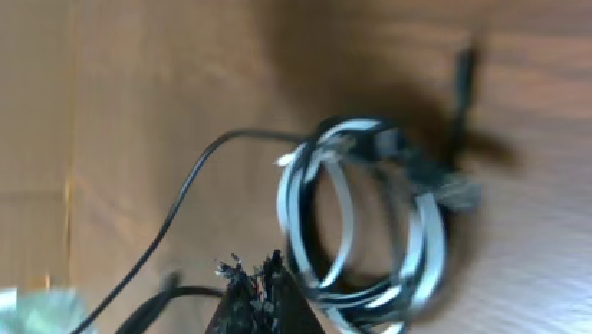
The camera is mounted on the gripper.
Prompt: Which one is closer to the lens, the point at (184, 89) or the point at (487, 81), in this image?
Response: the point at (487, 81)

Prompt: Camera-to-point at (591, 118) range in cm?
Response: 18.1cm

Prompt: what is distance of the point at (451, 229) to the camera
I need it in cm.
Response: 23.0cm

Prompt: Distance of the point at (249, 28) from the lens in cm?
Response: 36.1cm

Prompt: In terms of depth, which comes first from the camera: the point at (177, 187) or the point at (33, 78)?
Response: the point at (177, 187)

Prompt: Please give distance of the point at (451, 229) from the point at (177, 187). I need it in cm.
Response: 32.3cm

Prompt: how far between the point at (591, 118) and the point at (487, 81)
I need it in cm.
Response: 4.4cm

